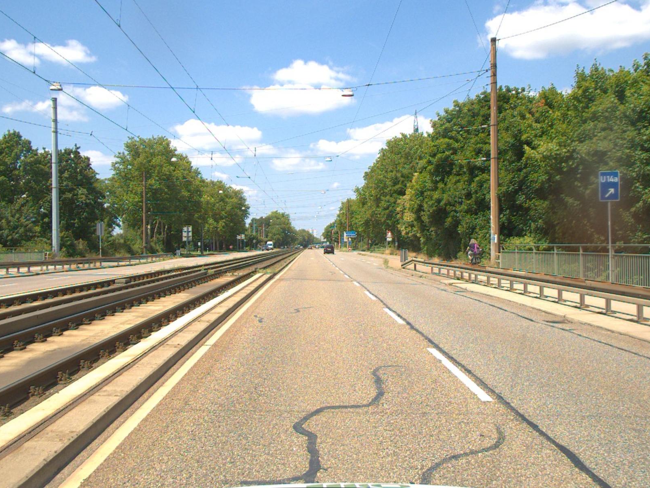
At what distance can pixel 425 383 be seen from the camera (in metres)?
7.15

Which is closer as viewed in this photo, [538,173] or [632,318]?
[632,318]

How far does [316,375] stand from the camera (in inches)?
296

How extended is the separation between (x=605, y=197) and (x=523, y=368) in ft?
48.1

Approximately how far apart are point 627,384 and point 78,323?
912cm

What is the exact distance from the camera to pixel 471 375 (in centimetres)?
759

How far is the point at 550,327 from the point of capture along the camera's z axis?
11.8 meters

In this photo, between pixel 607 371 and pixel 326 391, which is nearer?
pixel 326 391

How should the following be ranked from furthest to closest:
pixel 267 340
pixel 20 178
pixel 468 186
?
pixel 20 178 → pixel 468 186 → pixel 267 340

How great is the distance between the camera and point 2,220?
169 feet

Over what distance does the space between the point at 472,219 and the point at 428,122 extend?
1538 centimetres

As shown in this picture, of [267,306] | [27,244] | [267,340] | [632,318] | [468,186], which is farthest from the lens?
[27,244]

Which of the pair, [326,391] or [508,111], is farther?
[508,111]

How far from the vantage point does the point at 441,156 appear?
5038 cm

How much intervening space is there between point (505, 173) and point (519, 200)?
1.71 meters

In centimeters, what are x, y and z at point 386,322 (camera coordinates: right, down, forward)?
(117, 142, 1247)

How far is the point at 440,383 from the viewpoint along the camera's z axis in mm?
7176

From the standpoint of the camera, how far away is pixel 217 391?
6718 mm

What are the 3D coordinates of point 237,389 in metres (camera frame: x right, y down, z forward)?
(-0.90, 1.43, 6.77)

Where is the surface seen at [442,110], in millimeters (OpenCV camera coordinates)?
(9648, -10412, 53778)

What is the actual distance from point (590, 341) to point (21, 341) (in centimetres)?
856

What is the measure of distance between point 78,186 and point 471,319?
187 feet

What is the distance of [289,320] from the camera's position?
41.2 feet
